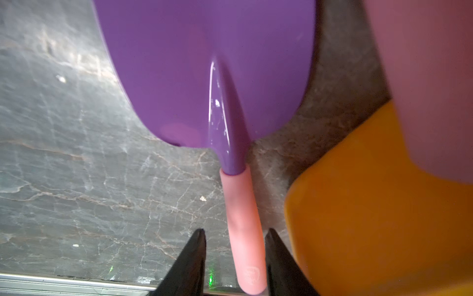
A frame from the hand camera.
**Question:** From the fingertips, how far forward (along the gripper axis) is the purple shovel at (212, 61)? (in metres)
**Answer:** 0.011 m

**Question:** The purple shovel at (212, 61) is the target. How far do I shift sideways and vertically to align?
[A] 0.009 m to the left / 0.086 m down
[B] 0.009 m to the left / 0.086 m up
**Answer:** B

